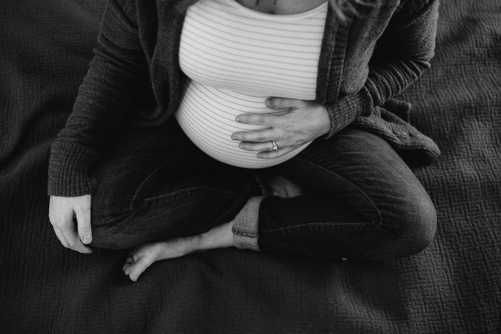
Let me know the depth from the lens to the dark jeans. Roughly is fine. Around 108 cm
